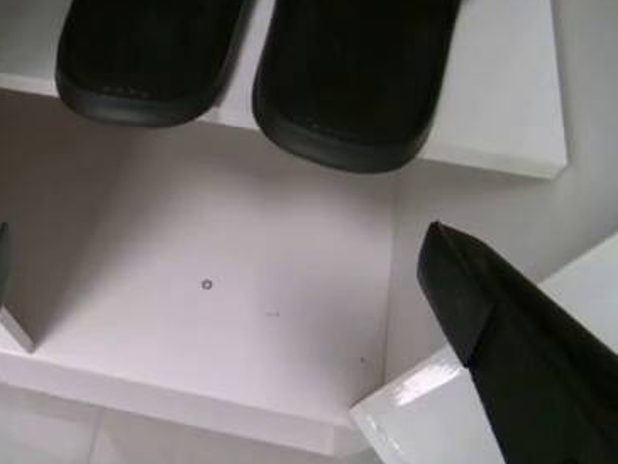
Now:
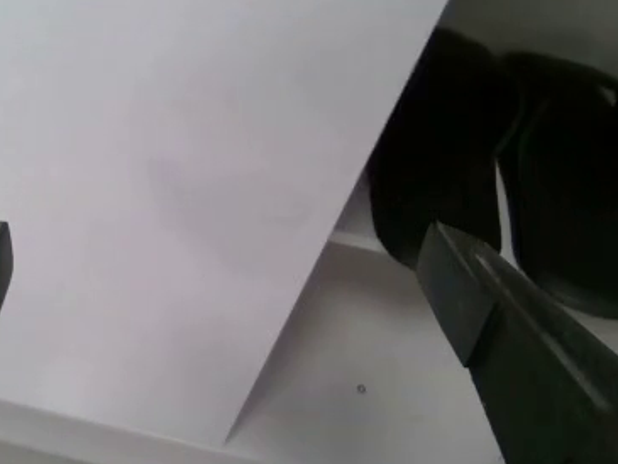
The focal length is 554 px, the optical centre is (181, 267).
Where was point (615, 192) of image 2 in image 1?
out of view
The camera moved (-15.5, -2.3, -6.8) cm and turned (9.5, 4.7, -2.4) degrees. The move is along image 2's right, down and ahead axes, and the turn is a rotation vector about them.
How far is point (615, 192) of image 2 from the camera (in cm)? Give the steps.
Match in image 1: out of view, so can't triangulate
Depth ~ 28.1 cm
